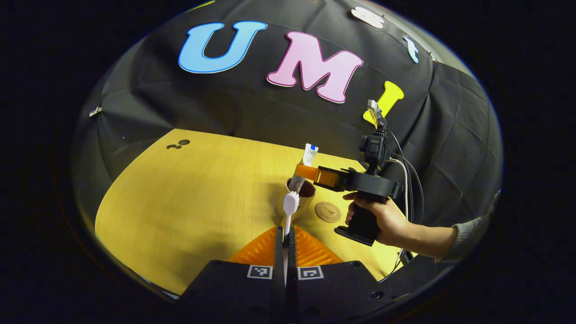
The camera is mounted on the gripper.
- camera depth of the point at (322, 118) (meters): 0.61
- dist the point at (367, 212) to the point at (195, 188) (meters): 0.41
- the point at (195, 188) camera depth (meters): 0.34
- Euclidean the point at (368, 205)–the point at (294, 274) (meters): 0.18
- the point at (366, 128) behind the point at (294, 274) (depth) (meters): 0.61
